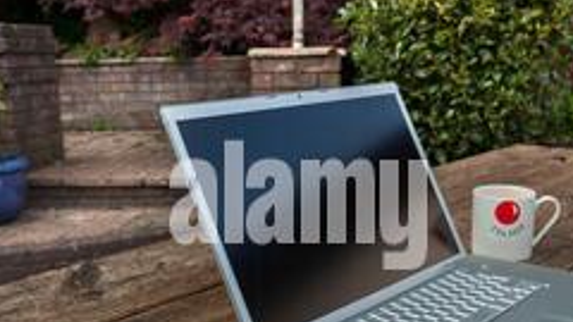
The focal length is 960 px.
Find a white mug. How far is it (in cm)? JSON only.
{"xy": [509, 220], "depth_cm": 98.0}
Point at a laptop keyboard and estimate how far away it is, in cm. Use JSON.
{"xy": [430, 316], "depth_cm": 80.6}
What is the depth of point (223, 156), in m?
0.77
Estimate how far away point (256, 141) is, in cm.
79.9
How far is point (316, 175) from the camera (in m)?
0.83
